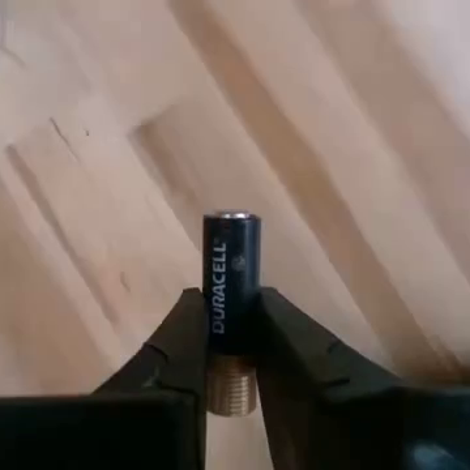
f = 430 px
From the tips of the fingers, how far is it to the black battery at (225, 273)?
0.8in
